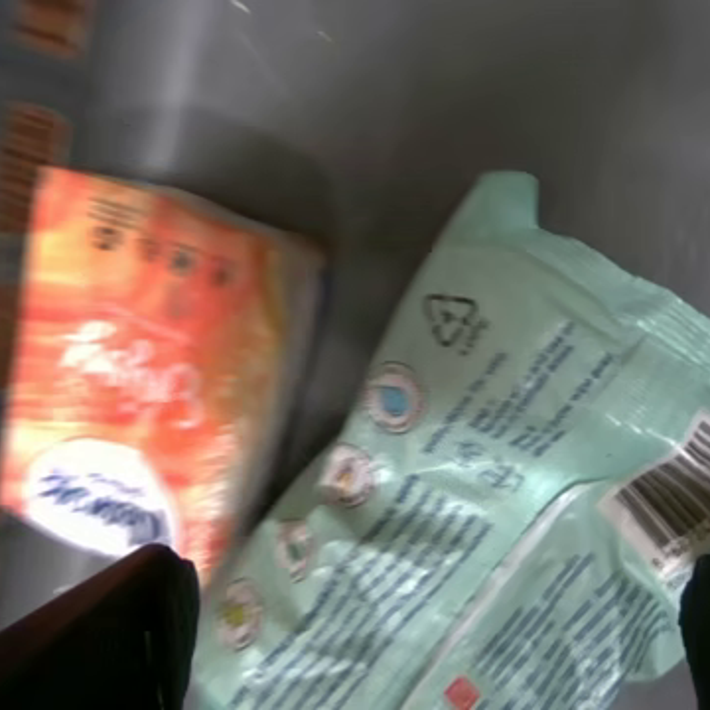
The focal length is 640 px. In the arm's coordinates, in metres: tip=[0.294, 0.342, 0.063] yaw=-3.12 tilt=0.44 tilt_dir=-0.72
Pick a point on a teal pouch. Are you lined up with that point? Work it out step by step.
Teal pouch: at (561, 456)
Where the gripper would land: (464, 532)
Gap right in the picture: about 0.015 m
Gap up in the picture: about 0.015 m
Picture right, in the arm's axes = (cos(yaw), sin(yaw)) = (cos(-3.12), sin(-3.12)) = (-1.000, -0.022)
Picture up, in the arm's axes = (-sin(yaw), cos(yaw)) = (0.022, -1.000)
Move = gap right * picture right + gap up * picture up = 0.015 * (-1.000, -0.022) + 0.015 * (0.022, -1.000) = (-0.015, -0.015) m
Goal = tip + move = (0.294, 0.342) + (-0.015, -0.015) = (0.279, 0.327) m
Length of the move = sqrt((-0.015)^2 + (-0.015)^2) = 0.021 m
Lined up (within 0.02 m)? 0.021 >= 0.02, so no
